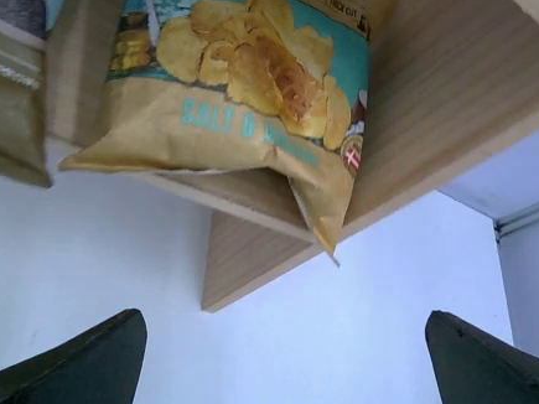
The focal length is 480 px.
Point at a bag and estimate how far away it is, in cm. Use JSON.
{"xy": [239, 63], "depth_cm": 26.3}
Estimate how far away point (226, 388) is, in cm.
51.1
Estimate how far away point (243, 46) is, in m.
0.265
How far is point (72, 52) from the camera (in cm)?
29.0
